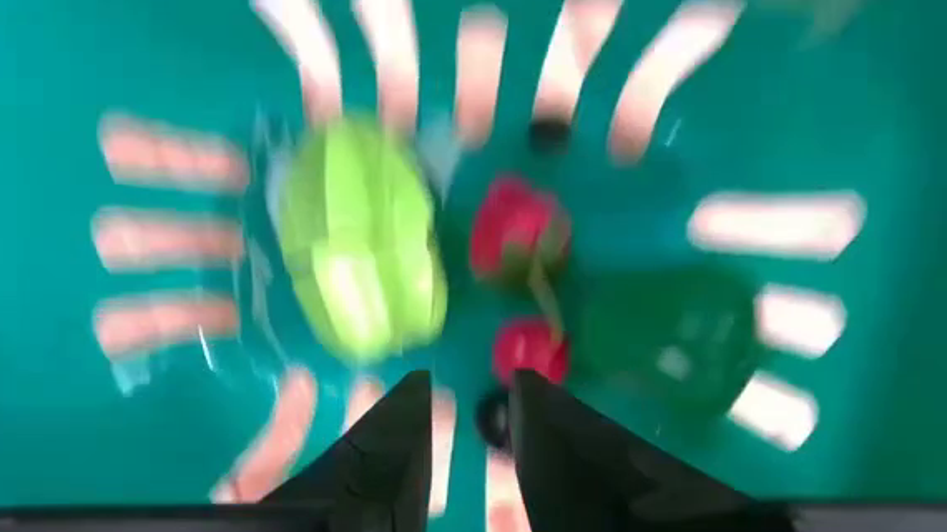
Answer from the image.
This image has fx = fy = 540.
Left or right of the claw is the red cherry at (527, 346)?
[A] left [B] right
B
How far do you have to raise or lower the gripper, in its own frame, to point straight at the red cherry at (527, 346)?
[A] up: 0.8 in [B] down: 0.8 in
B
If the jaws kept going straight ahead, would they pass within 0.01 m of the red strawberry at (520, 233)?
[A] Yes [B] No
B
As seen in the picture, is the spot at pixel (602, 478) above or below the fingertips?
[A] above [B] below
B
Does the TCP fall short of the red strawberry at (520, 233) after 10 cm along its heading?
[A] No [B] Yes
A
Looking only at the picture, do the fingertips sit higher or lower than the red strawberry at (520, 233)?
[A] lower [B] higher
A
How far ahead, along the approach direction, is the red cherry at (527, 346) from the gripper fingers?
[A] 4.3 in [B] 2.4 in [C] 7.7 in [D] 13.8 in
B
